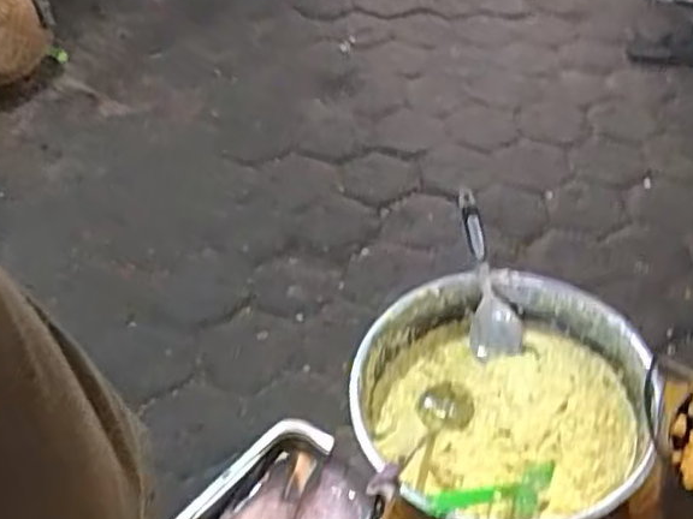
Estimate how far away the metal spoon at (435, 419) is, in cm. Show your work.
Edge pixels: (367, 488), (469, 393)
True span across the view: about 16.9 cm
Span in pixels = sqrt((469 - 367)^2 + (488 - 393)^2) = 139 px
Focal length: about 790 px
Depth = focal length * true span / span in pixels = 790 * 16.9 / 139 = 96.1 cm
